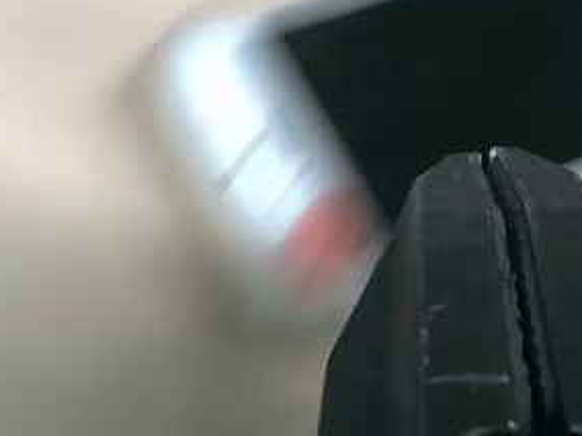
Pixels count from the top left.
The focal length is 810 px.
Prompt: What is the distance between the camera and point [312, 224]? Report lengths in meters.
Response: 0.129

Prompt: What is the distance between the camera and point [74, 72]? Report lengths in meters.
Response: 0.145

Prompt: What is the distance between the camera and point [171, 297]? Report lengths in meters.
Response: 0.124

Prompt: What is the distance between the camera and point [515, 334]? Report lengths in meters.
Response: 0.062

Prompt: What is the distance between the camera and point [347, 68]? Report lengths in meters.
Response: 0.144

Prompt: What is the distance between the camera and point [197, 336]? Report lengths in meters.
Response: 0.121

